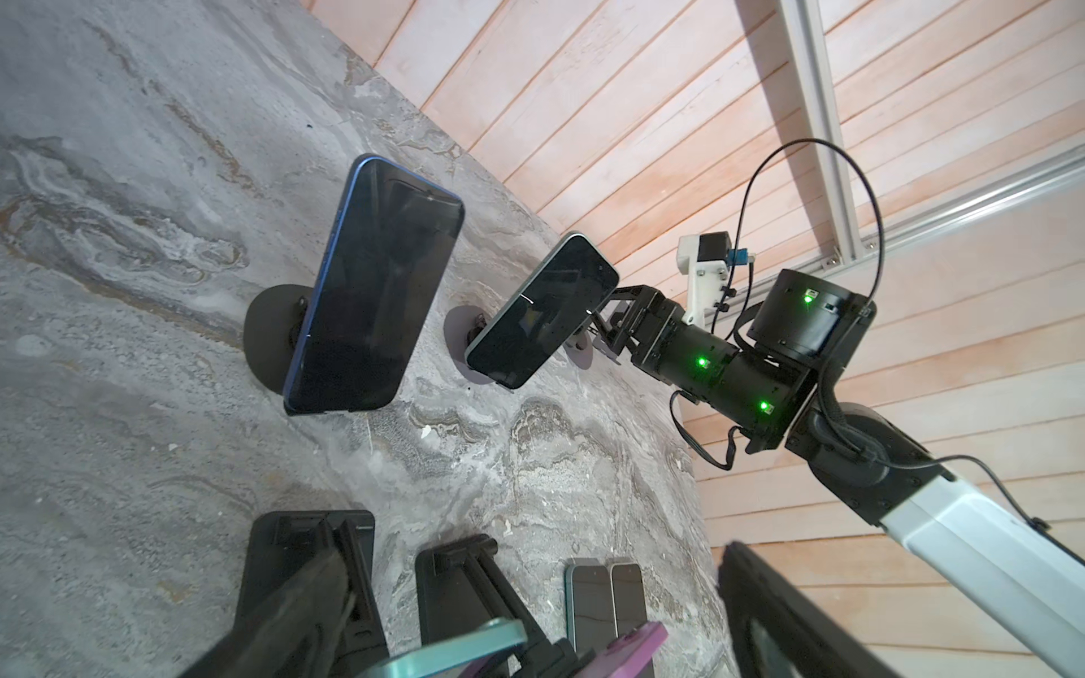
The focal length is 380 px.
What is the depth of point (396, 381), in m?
0.259
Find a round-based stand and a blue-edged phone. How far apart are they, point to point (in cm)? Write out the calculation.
Round-based stand: pixel (276, 309), depth ≈ 26.0 cm
Blue-edged phone: pixel (397, 217), depth ≈ 20.5 cm
Difference across the image ≈ 11.0 cm
Depth difference = 26.0 − 20.5 = 5.5 cm
Distance = √(difference across the image² + depth difference²) = √(11.0² + 5.5²) = 12.3 cm
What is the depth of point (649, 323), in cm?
33.9
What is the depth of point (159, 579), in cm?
18.1
